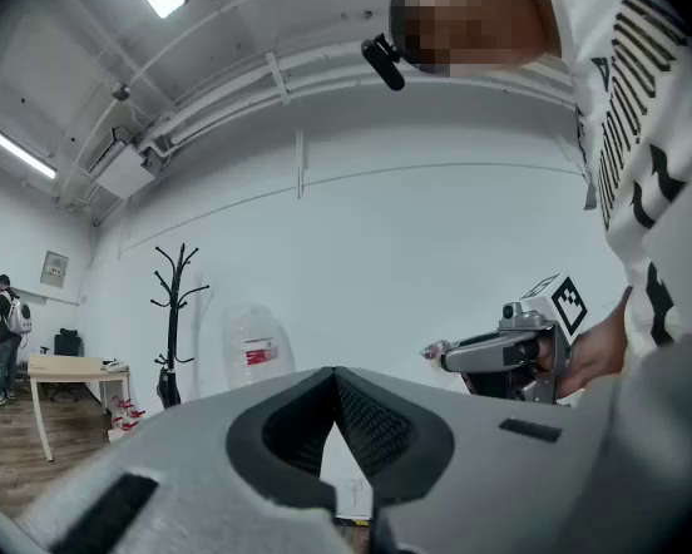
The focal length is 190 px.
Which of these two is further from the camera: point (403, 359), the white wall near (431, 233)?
Looks like the white wall near (431, 233).
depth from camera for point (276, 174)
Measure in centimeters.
I'd say 125.7cm.
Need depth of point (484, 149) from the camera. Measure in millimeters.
About 1060mm.
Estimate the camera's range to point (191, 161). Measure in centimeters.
Estimated at 159.8cm.
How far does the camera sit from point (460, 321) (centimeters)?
About 84.3cm.
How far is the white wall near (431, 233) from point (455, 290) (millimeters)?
~323mm
